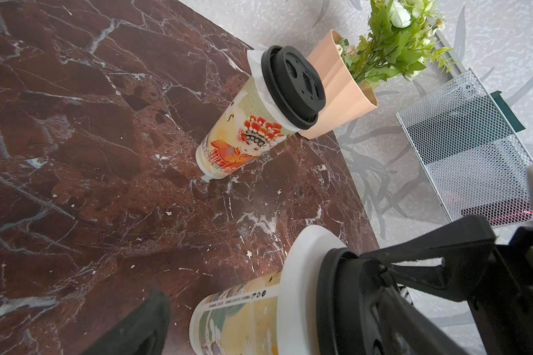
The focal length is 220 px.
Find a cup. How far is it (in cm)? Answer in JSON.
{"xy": [274, 108], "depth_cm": 21.8}
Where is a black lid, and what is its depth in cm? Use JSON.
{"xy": [291, 77], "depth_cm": 20.9}
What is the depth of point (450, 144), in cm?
55.5
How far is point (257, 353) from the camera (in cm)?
15.0
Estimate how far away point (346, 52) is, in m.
0.50
